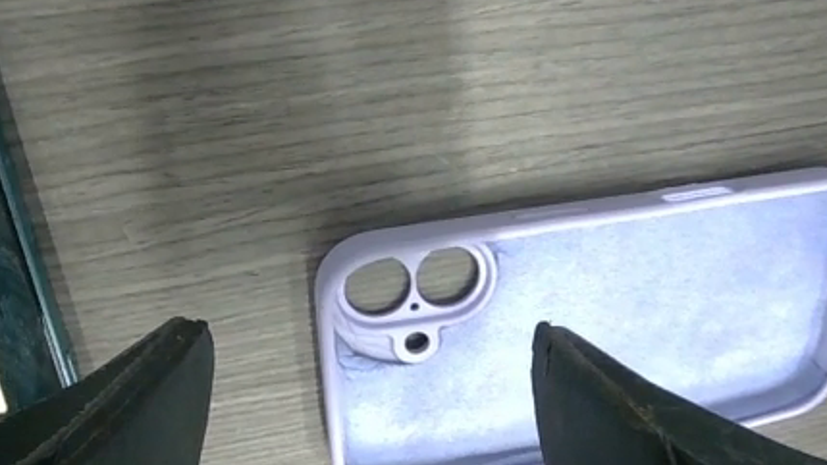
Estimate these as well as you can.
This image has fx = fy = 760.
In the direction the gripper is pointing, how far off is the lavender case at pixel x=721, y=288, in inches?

Roughly 1.6 in.

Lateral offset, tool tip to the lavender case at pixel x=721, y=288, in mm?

Right 96 mm.

